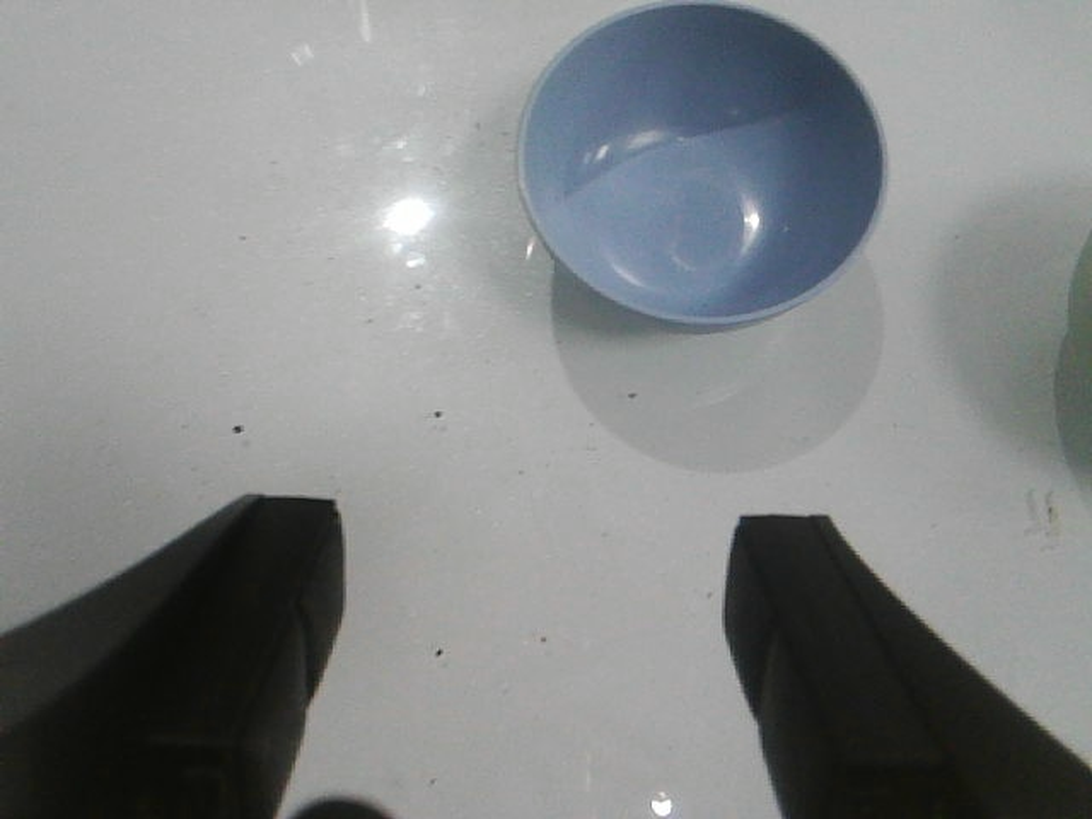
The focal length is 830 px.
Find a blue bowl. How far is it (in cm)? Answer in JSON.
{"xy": [703, 149], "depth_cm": 36.1}
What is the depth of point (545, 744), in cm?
29.4
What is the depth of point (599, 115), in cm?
34.9
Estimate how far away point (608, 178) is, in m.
0.36
